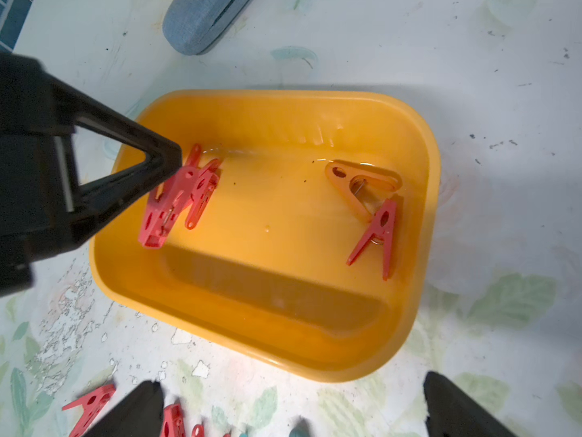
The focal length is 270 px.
> Turning the photo 90 degrees so its left edge becomes the bottom, would the red clothespin at (94, 400) be above or below the gripper?
below
> Does moving the red clothespin at (94, 400) leftward, as the camera sees it, eat into the gap between it and the orange clothespin at (347, 176)?
no
> Should an alarm that triggers when the orange clothespin at (347, 176) is left of the gripper in the camera view stay silent?
yes
